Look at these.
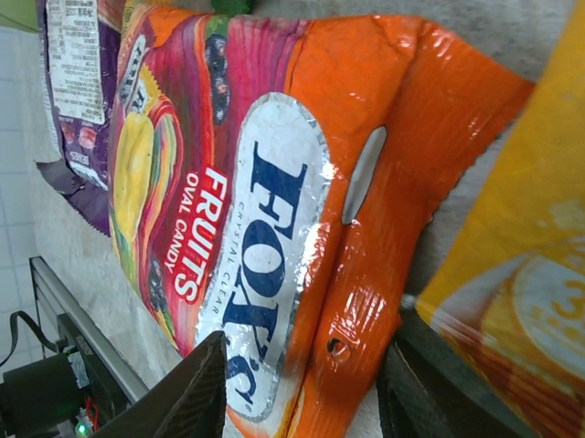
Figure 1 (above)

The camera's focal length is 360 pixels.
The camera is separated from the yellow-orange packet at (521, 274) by 0.054m.
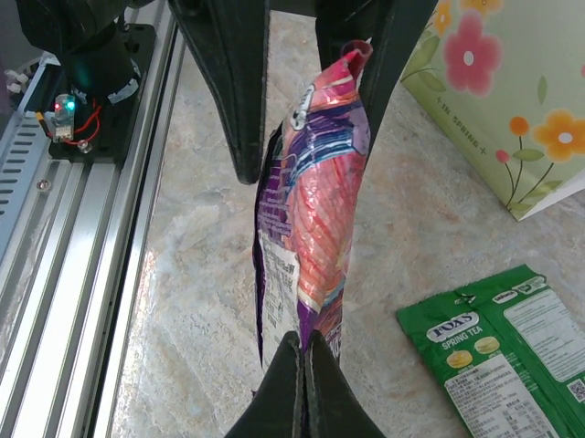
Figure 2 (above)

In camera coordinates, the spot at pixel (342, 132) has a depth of 0.076m.
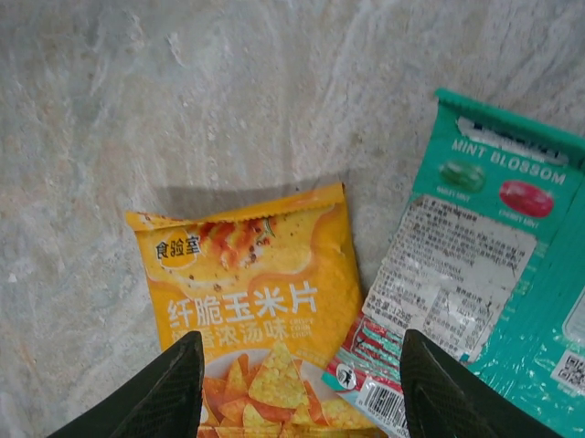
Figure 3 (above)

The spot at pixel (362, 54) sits 0.181m from the camera.
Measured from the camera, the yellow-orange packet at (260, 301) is 0.188m away.
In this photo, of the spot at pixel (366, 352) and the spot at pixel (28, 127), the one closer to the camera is the spot at pixel (366, 352).
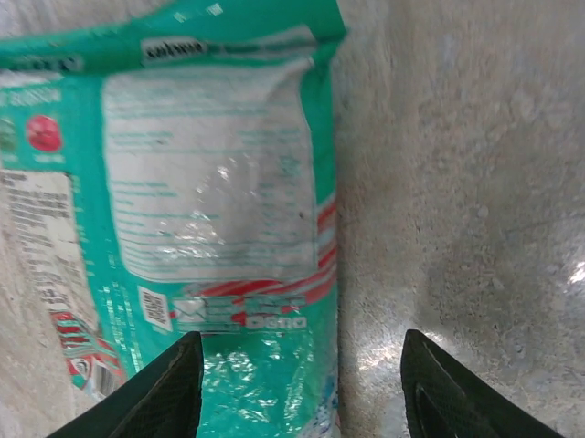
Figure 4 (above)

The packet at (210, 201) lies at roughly 0.089m from the camera.
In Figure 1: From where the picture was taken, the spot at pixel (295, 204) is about 0.082m away.
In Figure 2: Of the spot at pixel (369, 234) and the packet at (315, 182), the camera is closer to the packet at (315, 182).
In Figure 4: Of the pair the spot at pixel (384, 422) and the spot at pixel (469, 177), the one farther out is the spot at pixel (384, 422).
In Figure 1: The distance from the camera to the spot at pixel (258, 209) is 0.093m.
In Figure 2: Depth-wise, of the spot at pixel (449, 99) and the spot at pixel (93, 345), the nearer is the spot at pixel (93, 345).
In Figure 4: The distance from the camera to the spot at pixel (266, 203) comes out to 0.087m.
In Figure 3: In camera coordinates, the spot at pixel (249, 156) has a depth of 0.209m.
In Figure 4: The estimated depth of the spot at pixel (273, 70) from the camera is 0.081m.
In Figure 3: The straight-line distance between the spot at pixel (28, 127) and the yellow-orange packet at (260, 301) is 0.255m.
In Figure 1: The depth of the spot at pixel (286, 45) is 0.079m.
